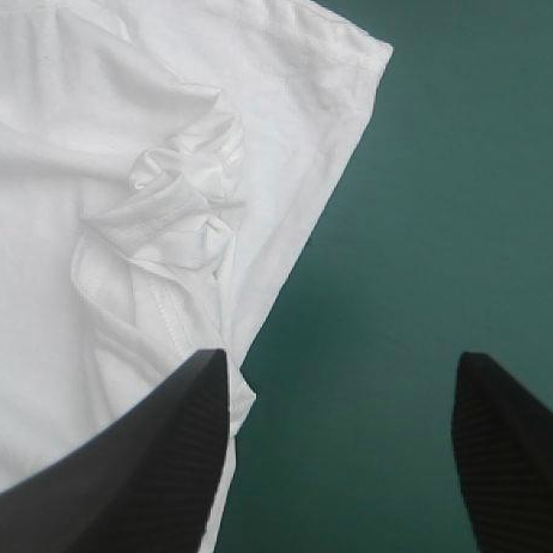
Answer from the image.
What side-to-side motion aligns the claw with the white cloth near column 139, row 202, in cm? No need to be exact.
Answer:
Left by 8 cm.
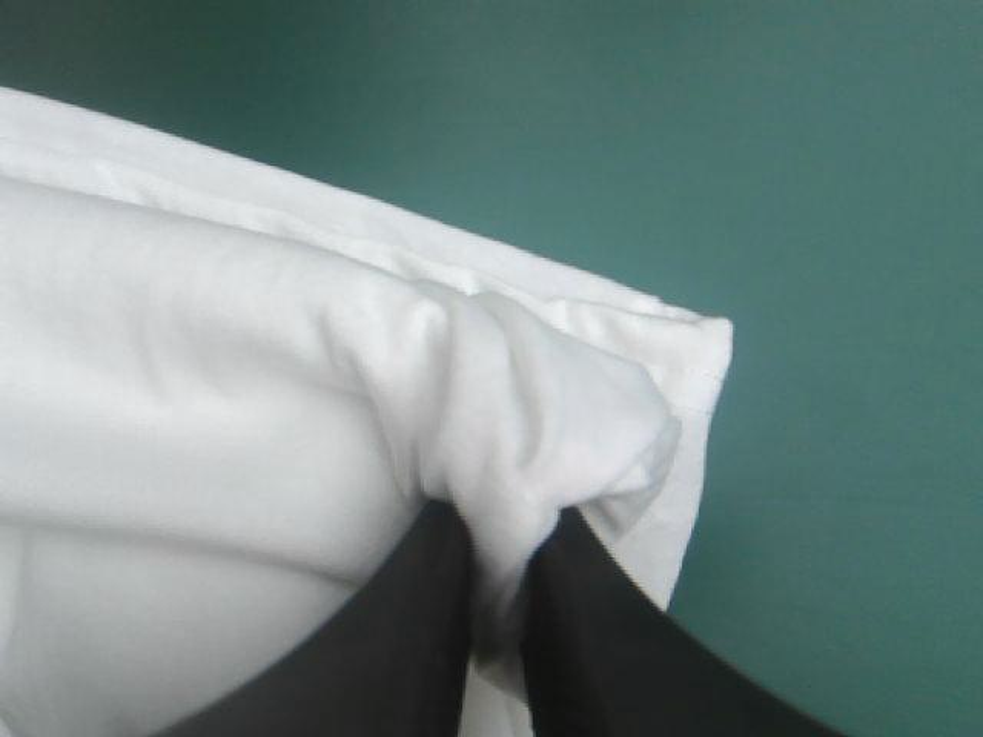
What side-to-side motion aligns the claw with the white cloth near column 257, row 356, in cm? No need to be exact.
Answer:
Left by 4 cm.
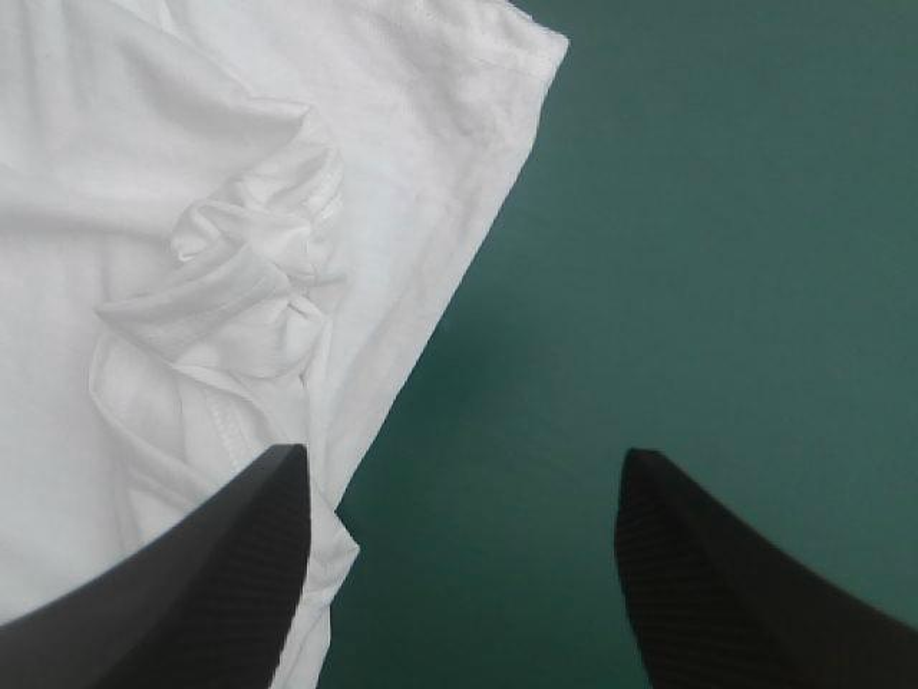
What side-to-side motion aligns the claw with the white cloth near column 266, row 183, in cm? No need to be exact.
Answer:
Left by 6 cm.
